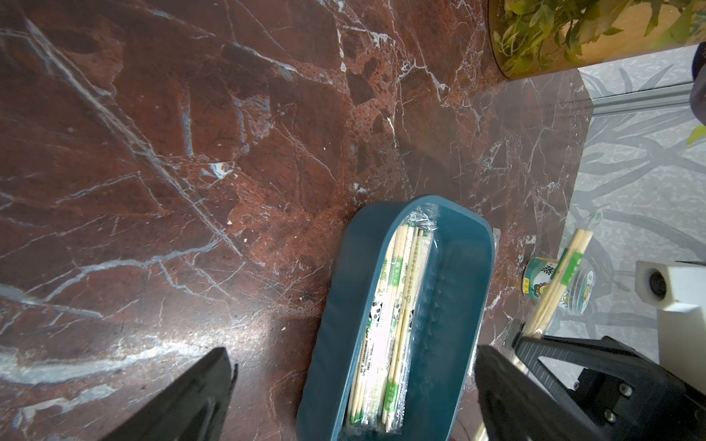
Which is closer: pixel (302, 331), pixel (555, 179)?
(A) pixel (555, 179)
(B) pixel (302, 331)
B
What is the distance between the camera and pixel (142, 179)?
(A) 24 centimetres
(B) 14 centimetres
B
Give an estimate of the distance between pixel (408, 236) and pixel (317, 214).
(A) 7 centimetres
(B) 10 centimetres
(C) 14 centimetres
B
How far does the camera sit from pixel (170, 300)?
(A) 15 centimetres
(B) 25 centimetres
A
